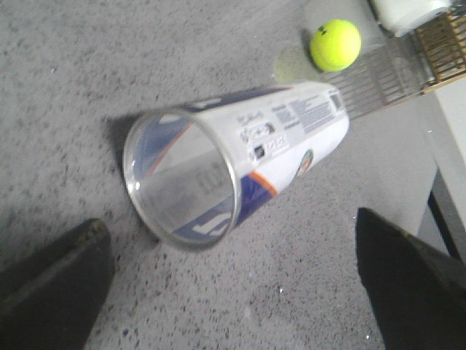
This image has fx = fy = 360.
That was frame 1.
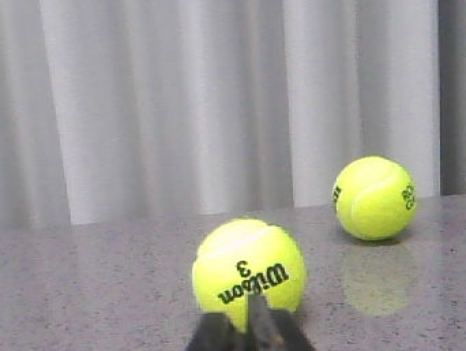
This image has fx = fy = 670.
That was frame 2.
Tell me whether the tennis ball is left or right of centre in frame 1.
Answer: right
